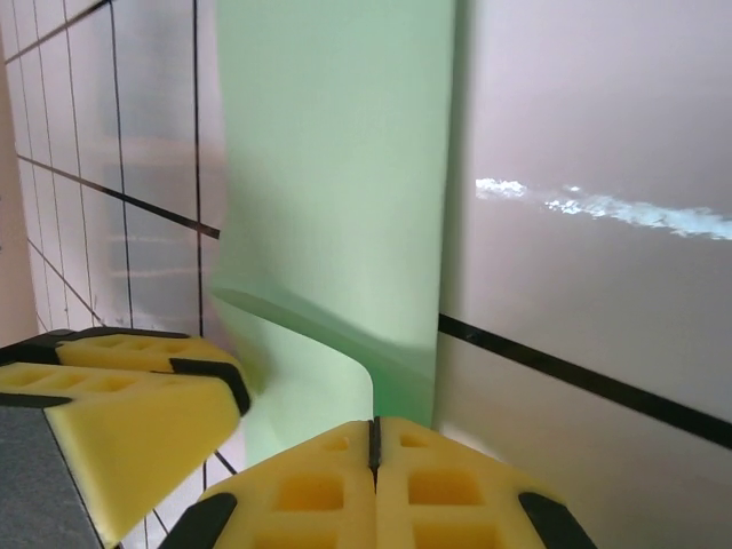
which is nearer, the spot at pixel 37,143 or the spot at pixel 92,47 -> The spot at pixel 92,47
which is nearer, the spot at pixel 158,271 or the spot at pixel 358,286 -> The spot at pixel 358,286
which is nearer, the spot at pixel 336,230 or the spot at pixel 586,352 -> The spot at pixel 586,352
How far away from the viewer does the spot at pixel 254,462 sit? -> 17.5 cm
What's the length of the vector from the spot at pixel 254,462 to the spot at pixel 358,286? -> 9.9 cm
